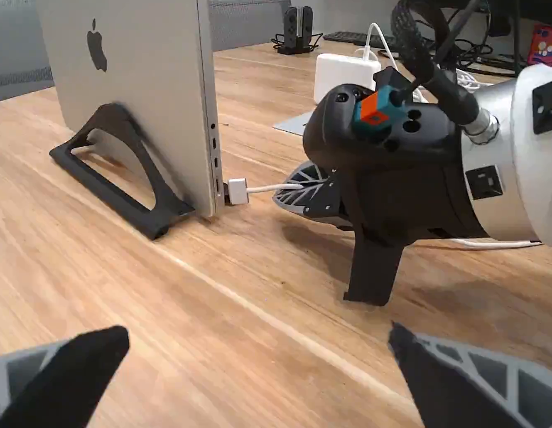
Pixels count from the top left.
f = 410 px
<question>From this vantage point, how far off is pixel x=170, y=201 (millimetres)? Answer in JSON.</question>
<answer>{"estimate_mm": 316}</answer>
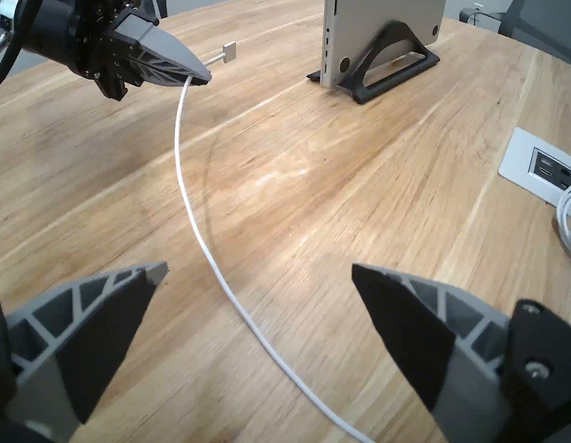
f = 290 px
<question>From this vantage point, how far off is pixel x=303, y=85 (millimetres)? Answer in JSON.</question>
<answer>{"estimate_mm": 391}</answer>
